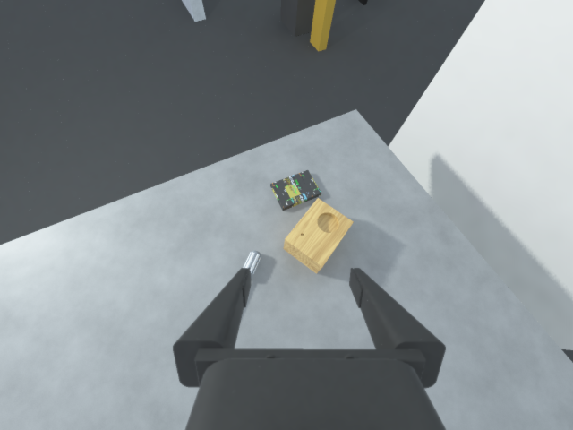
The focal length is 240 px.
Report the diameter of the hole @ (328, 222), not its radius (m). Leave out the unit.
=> 0.034
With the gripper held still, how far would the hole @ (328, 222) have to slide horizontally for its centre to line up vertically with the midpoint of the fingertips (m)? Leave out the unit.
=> 0.127
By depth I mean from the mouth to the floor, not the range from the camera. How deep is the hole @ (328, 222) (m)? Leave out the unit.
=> 0.010
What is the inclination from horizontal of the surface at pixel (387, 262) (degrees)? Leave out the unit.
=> 0
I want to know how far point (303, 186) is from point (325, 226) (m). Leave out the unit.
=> 0.100
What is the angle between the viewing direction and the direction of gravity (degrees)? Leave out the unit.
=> 24
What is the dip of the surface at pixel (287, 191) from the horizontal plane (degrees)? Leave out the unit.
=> 0
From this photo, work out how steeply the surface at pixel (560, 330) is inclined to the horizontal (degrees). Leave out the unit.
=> 90
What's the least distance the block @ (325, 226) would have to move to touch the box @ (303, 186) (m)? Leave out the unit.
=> 0.023
